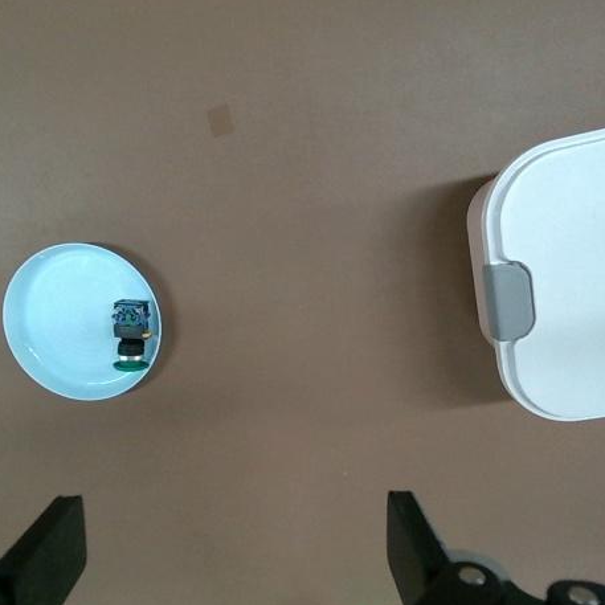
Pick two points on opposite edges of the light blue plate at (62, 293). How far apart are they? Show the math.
Physical size ≈ 18.5 cm
Edges: (24, 264), (139, 379)
Size in pixels = √((139 - 24)² + (379 - 264)²) = 163 px
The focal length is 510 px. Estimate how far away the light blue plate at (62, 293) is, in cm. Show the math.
Distance from the camera = focal length × physical size / size in pixels = 510 × 18.5 / 163 = 57.9 cm
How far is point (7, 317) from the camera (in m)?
0.593
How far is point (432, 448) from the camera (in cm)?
61.0
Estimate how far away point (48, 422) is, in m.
0.634
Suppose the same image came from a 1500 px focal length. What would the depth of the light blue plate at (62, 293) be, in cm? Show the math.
Distance from the camera = focal length × physical size / size in pixels = 1500 × 18.5 / 163 = 170.2 cm
